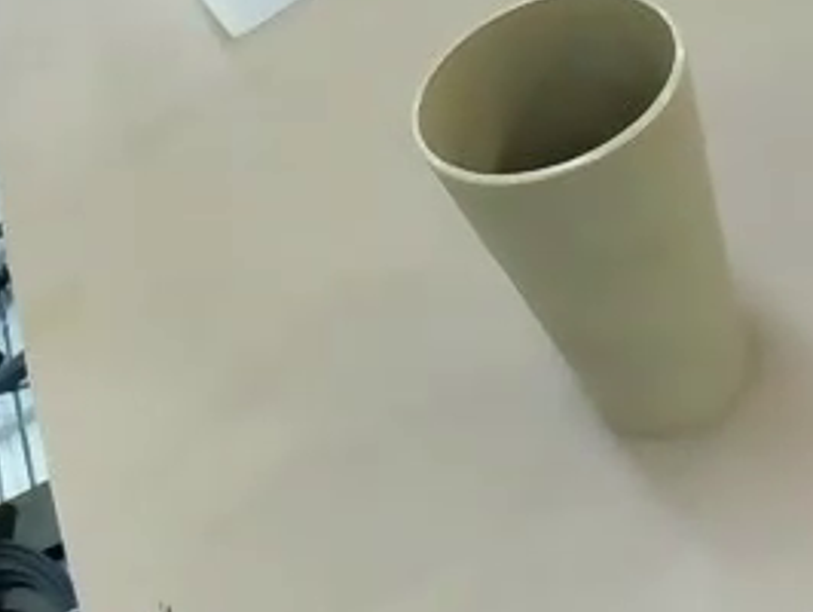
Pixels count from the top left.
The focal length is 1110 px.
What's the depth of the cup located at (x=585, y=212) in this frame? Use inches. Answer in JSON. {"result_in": 12.4}
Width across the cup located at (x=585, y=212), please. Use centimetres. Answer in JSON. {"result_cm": 7.3}
